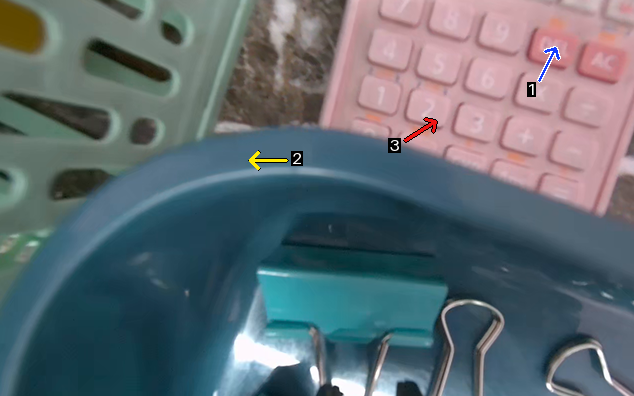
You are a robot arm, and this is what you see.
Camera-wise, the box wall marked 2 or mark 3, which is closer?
Looks like the box wall marked 2.

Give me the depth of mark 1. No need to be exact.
Estimated at 8 centimetres.

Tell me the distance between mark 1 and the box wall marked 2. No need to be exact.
Somewhere around 8 centimetres.

